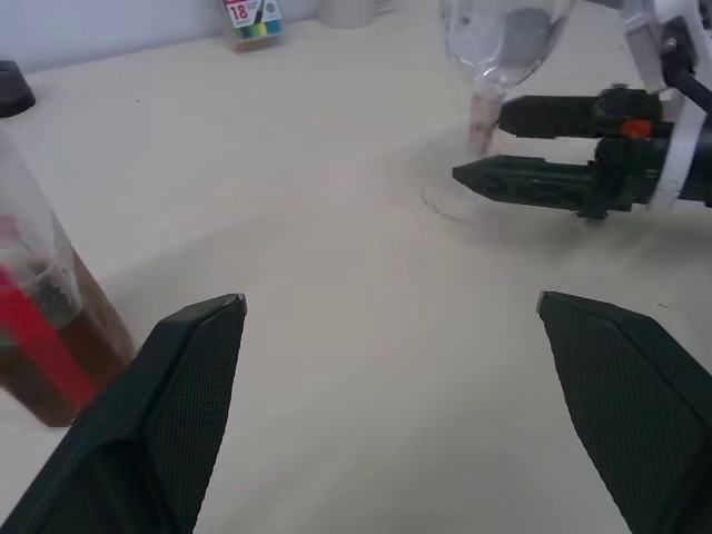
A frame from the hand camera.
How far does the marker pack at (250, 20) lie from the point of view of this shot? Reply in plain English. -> The camera is 51.2 centimeters from the marker pack at (250, 20).
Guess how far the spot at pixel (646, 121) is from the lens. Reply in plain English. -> I'd say 22.1 centimeters.
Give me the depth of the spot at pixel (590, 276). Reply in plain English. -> The spot at pixel (590, 276) sits about 25.7 centimeters away.
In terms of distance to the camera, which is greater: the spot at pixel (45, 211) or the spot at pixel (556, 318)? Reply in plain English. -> The spot at pixel (45, 211) is further away.
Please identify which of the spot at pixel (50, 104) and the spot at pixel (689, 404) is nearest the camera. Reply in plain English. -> The spot at pixel (689, 404) is closer.
